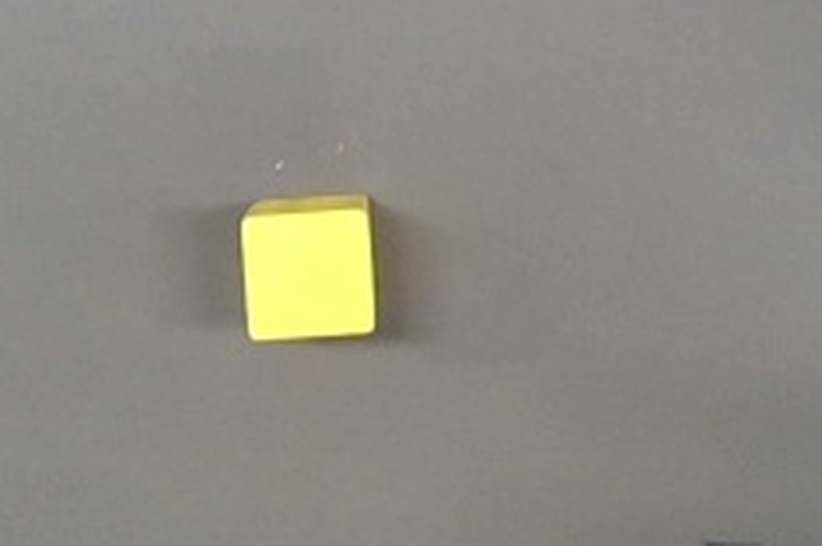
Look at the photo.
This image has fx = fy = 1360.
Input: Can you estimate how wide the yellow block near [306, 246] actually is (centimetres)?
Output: 4.9 cm
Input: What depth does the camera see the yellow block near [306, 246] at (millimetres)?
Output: 526 mm
